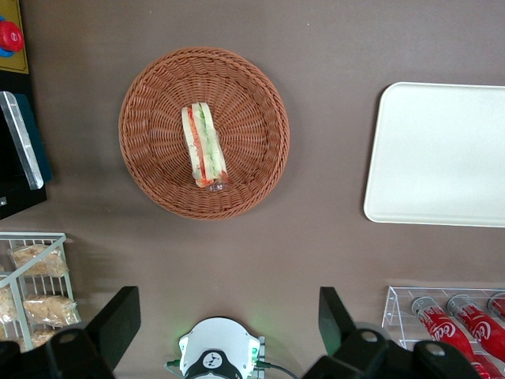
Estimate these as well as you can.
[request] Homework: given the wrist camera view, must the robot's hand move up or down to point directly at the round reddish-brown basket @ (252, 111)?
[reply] up
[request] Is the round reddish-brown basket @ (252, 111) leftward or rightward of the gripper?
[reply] right
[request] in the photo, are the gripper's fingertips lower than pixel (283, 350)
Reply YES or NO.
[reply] NO
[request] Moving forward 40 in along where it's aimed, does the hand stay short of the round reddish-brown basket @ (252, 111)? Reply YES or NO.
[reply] NO
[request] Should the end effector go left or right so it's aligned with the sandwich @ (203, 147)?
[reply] left
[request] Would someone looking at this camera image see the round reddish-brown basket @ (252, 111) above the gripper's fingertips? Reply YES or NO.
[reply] YES
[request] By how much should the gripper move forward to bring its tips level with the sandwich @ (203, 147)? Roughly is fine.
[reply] around 13 in
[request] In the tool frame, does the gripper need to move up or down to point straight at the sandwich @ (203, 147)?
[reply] up
